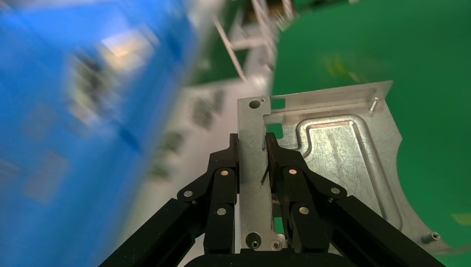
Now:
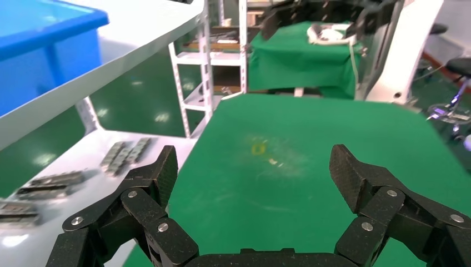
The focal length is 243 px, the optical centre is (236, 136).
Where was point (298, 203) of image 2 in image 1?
[397, 110]
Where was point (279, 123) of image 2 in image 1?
[350, 34]
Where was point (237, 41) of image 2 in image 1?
out of view
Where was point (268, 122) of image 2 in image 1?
[338, 37]
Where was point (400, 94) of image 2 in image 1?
out of view
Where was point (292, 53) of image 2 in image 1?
out of view
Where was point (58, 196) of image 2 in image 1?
[171, 157]
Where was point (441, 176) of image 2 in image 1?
out of view
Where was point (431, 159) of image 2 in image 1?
out of view
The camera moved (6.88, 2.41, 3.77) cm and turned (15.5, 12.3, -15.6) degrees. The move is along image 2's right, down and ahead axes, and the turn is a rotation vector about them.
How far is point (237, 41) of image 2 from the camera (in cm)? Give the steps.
Match in image 1: out of view, so can't triangulate
Depth ~ 148.0 cm
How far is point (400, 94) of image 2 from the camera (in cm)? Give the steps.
Match in image 1: out of view, so can't triangulate
Depth ~ 177.1 cm
